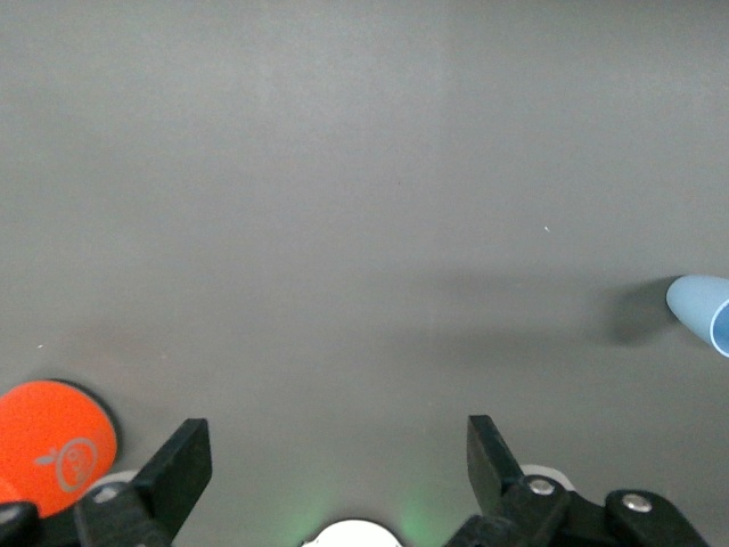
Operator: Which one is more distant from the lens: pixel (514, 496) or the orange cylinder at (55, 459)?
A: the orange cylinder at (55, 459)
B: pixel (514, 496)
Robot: A: the orange cylinder at (55, 459)
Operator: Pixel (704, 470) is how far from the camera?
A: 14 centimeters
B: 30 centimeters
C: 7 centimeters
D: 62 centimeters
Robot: D: 62 centimeters
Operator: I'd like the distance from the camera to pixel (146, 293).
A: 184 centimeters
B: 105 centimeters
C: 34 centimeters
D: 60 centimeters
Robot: D: 60 centimeters
